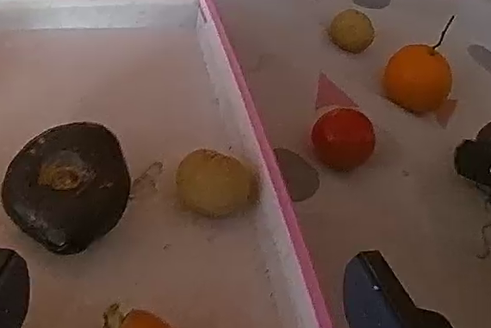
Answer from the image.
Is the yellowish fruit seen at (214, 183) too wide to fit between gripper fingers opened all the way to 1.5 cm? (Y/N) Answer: Y.
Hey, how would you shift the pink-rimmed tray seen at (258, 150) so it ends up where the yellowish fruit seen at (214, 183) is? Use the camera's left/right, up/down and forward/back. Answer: Left: 1.8 cm / down: 1.2 cm / back: 0.7 cm.
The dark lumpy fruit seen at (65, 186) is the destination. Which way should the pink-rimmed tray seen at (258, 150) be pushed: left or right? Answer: Left.
